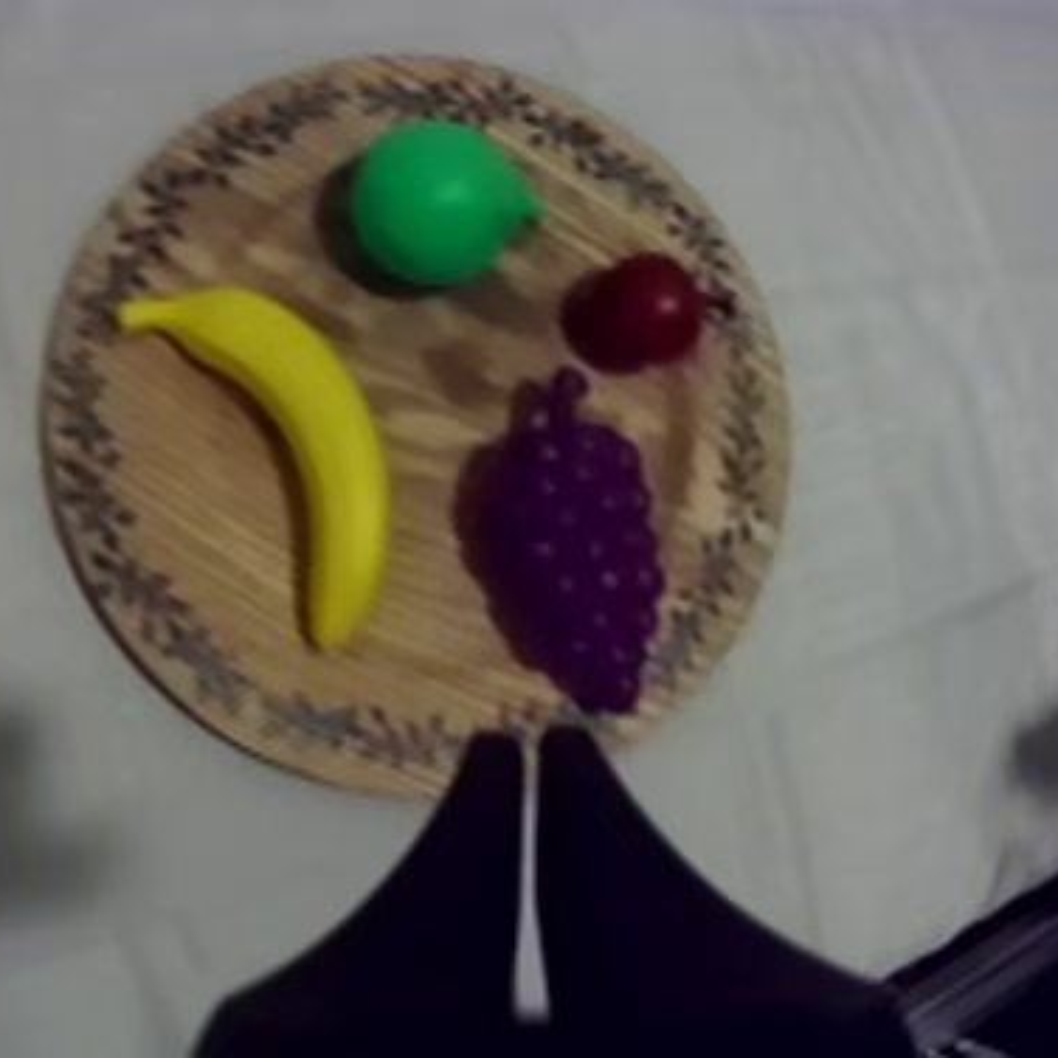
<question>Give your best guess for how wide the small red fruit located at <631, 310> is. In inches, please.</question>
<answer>1.7in</answer>
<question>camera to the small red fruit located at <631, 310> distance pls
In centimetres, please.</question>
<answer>44.7cm</answer>
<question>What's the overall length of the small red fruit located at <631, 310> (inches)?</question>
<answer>2.4in</answer>
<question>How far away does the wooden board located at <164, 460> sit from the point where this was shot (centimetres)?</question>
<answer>40.9cm</answer>
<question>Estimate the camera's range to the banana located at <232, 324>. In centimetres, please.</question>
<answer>39.8cm</answer>
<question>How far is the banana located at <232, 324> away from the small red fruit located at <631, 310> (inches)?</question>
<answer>6.5in</answer>
